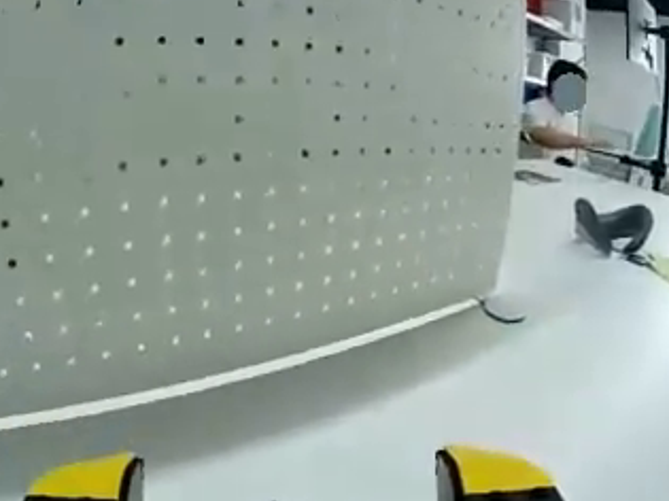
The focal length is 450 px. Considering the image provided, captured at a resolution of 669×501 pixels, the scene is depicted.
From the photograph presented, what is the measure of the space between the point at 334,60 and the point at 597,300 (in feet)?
1.531

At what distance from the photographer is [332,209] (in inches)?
13.53

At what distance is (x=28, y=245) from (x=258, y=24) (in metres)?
0.201

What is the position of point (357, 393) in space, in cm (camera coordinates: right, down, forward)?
(2.0, 11.3, 34.4)

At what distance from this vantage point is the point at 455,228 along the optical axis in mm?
436

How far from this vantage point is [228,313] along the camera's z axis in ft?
1.057

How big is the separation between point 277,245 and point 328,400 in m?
0.126

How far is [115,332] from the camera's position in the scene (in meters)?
0.276

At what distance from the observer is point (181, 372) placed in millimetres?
316

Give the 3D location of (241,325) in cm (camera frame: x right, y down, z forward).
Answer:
(-7.0, 5.7, 33.3)

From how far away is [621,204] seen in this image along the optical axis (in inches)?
44.65

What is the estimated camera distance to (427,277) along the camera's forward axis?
0.438m

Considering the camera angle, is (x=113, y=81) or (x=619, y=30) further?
(x=619, y=30)

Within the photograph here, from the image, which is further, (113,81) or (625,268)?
(625,268)

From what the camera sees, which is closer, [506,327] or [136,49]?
[136,49]

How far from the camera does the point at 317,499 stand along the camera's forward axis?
241mm

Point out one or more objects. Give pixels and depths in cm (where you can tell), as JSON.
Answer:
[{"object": "white pegboard mounting plate", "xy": [124, 132], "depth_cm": 23.9}, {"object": "white tabletop", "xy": [657, 408]}]

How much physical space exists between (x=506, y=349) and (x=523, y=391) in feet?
0.227
